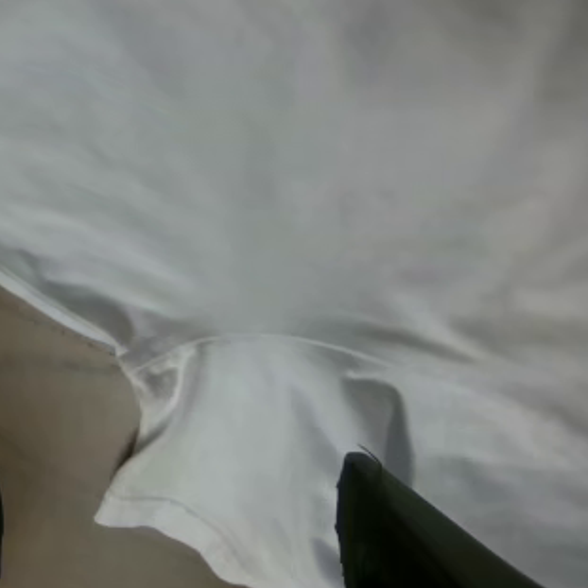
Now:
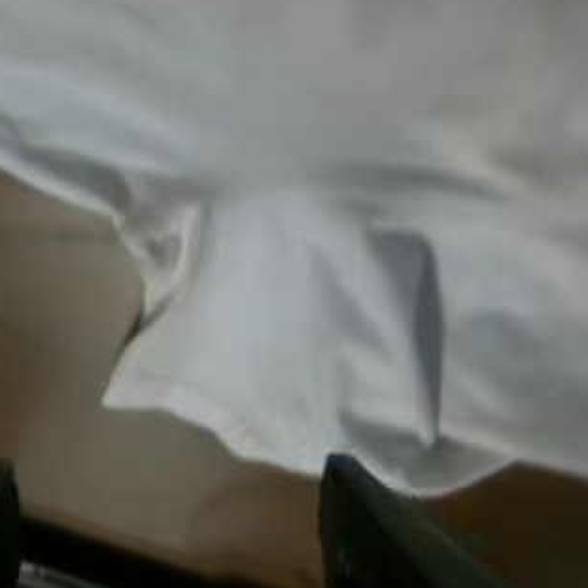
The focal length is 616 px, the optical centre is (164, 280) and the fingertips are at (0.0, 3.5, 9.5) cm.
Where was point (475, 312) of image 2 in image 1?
[442, 456]
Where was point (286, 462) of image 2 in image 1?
out of view
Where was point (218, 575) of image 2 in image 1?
out of view
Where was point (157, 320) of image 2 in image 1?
[151, 444]
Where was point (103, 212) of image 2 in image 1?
[107, 343]
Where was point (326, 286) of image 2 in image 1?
[304, 425]
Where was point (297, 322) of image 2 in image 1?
[279, 455]
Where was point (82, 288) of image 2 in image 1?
[83, 411]
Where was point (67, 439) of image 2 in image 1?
[56, 553]
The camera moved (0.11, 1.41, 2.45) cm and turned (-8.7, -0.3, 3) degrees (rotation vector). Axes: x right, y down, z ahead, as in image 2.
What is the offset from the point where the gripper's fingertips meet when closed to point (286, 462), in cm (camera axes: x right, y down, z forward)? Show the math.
In image 1: out of view, so can't triangulate
Estimated depth ≈ 25.1 cm
Right of the camera = (x - centre x) · depth / focal length = (286 - 164) · 25.1 / 616 = 5.0 cm
Down from the camera = (y - centre y) · depth / focal length = (462 - 280) · 25.1 / 616 = 7.4 cm
Offset = (right, down, depth) - fingertips = (5.0, 7.4, 25.1) - (0.0, 3.5, 9.5) = (5.0, 3.9, 15.6) cm
Between the fingers? no
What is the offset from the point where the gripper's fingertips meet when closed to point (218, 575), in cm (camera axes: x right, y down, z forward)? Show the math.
In image 1: out of view, so can't triangulate
Estimated depth ≈ 32.4 cm
Right of the camera = (x - centre x) · depth / focal length = (218 - 164) · 32.4 / 616 = 2.8 cm
Down from the camera = (y - centre y) · depth / focal length = (575 - 280) · 32.4 / 616 = 15.5 cm
Offset = (right, down, depth) - fingertips = (2.8, 15.5, 32.4) - (0.0, 3.5, 9.5) = (2.8, 12.0, 22.9) cm
Between the fingers? no
